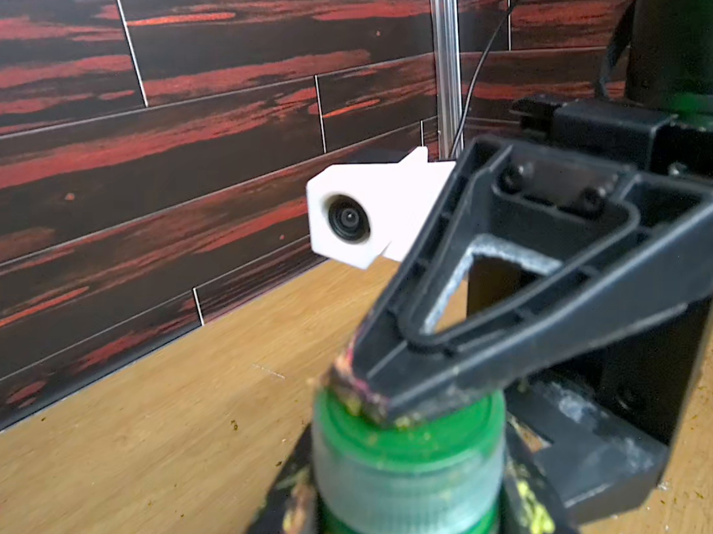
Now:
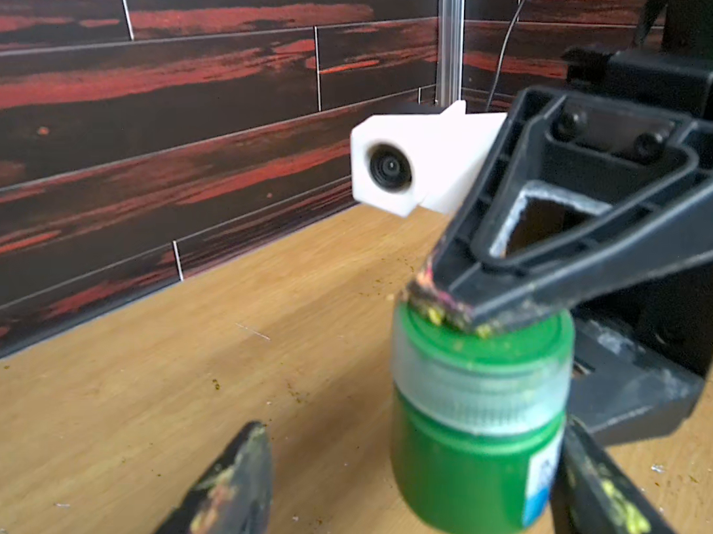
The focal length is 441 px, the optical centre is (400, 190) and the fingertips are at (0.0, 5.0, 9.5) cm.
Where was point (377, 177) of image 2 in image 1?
[337, 228]
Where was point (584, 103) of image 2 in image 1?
[529, 155]
